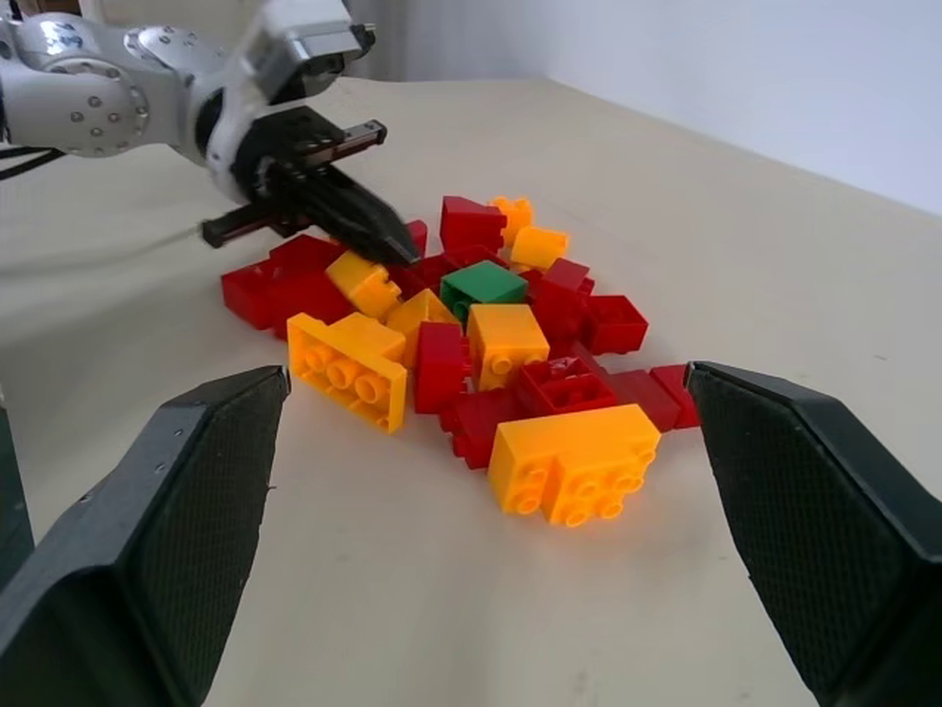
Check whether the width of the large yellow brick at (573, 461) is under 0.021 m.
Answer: No
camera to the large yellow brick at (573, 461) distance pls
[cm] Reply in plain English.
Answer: Along the camera's viewing axis, the large yellow brick at (573, 461) is 20.6 cm out.
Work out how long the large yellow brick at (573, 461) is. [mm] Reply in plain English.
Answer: End to end, the large yellow brick at (573, 461) spans about 65 mm.
